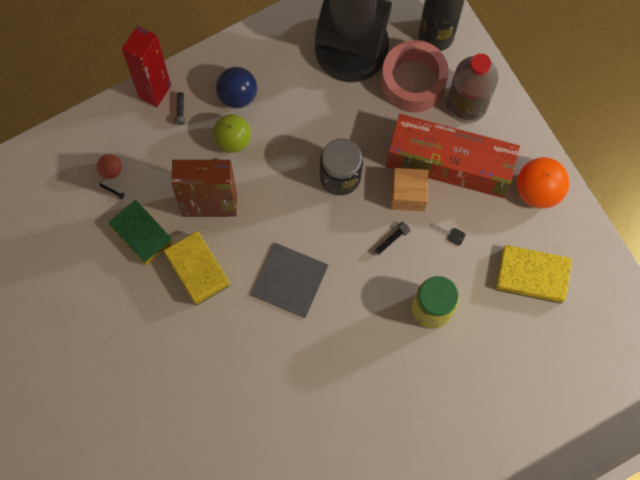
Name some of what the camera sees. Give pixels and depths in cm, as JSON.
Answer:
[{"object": "box", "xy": [204, 187], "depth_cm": 180.0}, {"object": "sponge", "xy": [196, 268], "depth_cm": 189.0}]

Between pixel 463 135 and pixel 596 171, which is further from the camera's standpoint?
pixel 596 171

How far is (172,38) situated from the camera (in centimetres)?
304.2

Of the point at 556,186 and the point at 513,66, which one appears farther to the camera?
the point at 513,66

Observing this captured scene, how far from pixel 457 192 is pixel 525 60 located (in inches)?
46.04

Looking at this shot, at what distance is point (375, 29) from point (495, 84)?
0.659 ft

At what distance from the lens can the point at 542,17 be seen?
3066mm

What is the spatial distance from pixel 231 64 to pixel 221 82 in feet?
0.267

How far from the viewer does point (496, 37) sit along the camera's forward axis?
3.051 m

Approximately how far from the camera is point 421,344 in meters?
1.898

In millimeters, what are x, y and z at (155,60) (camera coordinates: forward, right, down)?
(1867, -248, -271)

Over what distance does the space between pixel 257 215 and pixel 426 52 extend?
0.376m

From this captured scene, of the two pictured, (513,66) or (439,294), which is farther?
(513,66)

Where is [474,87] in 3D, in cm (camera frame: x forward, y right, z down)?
(187.0, 23.4, -23.1)

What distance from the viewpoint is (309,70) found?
2014 mm

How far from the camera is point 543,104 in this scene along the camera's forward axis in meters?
3.005

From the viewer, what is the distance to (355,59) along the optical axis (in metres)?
1.978

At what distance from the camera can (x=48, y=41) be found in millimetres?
3037
